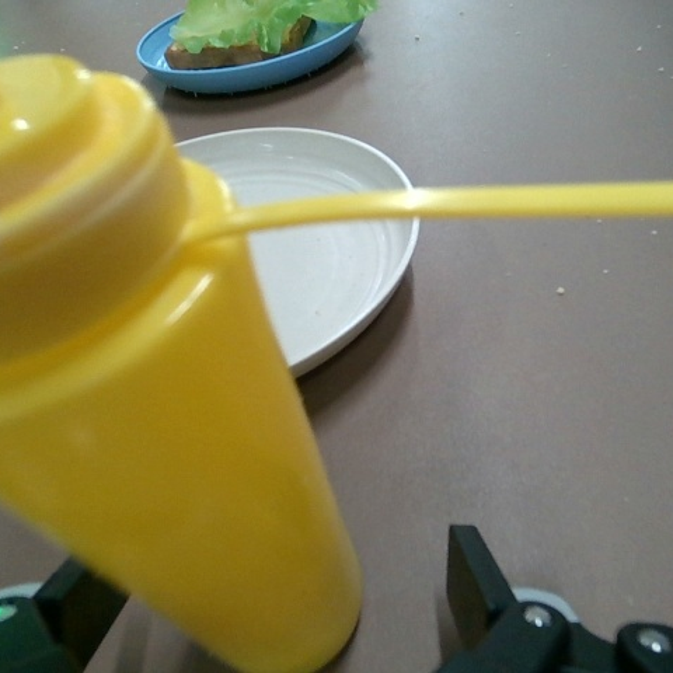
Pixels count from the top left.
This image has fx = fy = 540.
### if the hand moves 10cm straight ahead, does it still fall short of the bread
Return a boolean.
true

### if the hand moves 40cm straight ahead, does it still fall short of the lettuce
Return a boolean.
false

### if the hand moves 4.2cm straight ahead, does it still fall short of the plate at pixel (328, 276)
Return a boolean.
true

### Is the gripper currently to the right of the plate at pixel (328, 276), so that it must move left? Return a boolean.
false

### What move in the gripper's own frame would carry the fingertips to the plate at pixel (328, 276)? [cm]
right by 1.1cm, up by 7.8cm, forward by 9.7cm

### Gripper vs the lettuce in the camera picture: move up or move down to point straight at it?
up

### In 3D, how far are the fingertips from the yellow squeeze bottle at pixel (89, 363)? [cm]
12.5cm

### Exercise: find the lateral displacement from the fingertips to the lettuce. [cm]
left by 8.7cm

